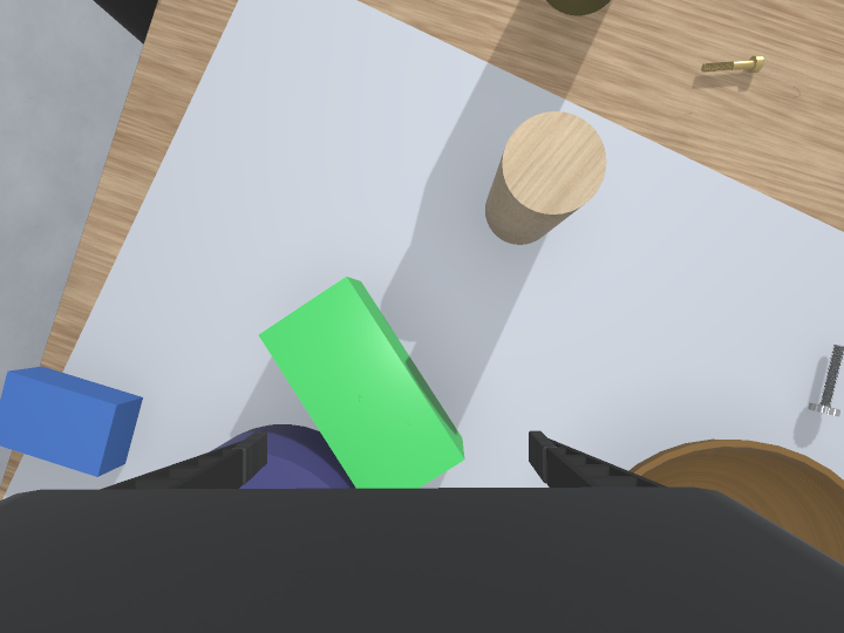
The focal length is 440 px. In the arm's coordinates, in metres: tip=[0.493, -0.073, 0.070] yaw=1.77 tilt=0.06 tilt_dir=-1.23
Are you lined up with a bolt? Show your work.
Bolt: pixel (830, 383)
Spot straight below the gripper: (407, 420)
Offset right in the image ≈ 0.211 m
Offset up in the image ≈ 0.013 m
Image right, in the arm's axes = (cos(yaw), sin(yaw)) = (cos(1.77), sin(1.77)) = (-0.198, 0.980)
Image up, in the arm's axes = (-sin(yaw), cos(yaw)) = (-0.980, -0.198)
Move = offset right · image right + offset up · image up = 0.211 · (-0.198, 0.980) + 0.013 · (-0.980, -0.198) = (-0.055, 0.204) m
New position = tip + move = (0.493, -0.073) + (-0.055, 0.204) = (0.438, 0.131) m
Length of the move = √((-0.055)² + 0.204²) = 0.211 m
Lined up (within 0.02 m)? 0.211 ≥ 0.02, so no
